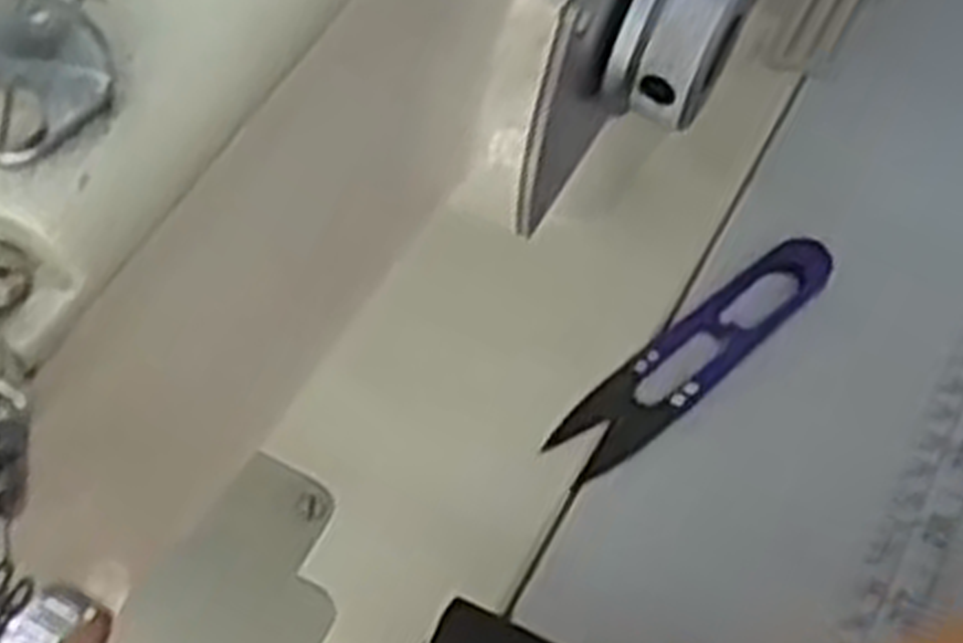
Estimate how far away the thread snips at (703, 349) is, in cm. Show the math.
Endpoints: (575, 481), (832, 260)
True size: about 9.5 cm
Size in the image = sqrt((832 - 575)^2 + (481 - 260)^2) = 339 px
Focal length: about 1500 px
Distance = focal length * true size / size in the image = 1500 * 9.5 / 339 = 42.0 cm
